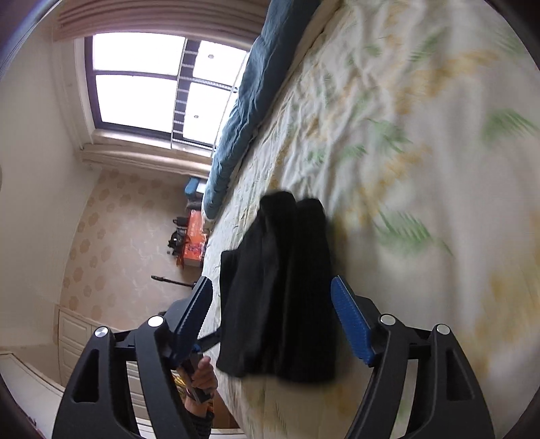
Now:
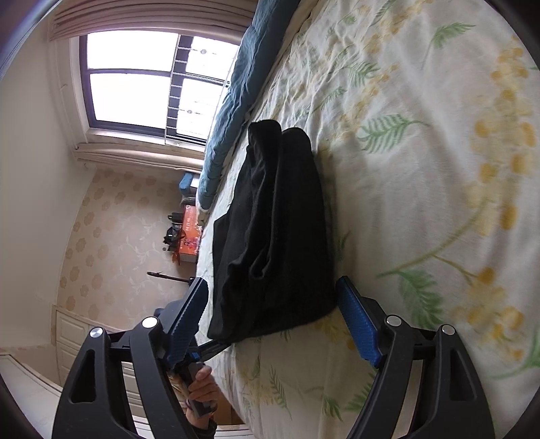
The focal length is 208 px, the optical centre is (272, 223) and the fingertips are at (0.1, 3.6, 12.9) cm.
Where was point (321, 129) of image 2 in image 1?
[337, 194]
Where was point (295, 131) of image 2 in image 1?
[310, 205]
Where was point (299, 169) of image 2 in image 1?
[311, 250]
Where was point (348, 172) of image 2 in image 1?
[361, 266]
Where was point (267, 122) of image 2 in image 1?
[280, 194]
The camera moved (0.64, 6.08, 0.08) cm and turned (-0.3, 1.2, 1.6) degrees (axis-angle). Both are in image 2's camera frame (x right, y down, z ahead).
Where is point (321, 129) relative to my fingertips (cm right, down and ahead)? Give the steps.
Match in image 1: (337, 194)
Lens distortion: too large to triangulate
Depth ≈ 17.7 cm
Right of the camera ≈ 4.6 cm
Down from the camera ≈ -8.9 cm
Offset = (right, down, depth) - fingertips = (4.6, -8.9, 17.7) - (0.1, 3.6, 12.9) = (4.5, -12.5, 4.8) cm
Between the fingers? no
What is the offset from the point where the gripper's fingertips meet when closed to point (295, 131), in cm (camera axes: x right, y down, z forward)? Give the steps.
Match in image 1: (310, 205)
Lens distortion: too large to triangulate
Depth ≈ 16.5 cm
Right of the camera ≈ 2.0 cm
Down from the camera ≈ -7.9 cm
Offset = (right, down, depth) - fingertips = (2.0, -7.9, 16.5) - (0.1, 3.6, 12.9) = (1.9, -11.5, 3.6) cm
Between the fingers? no
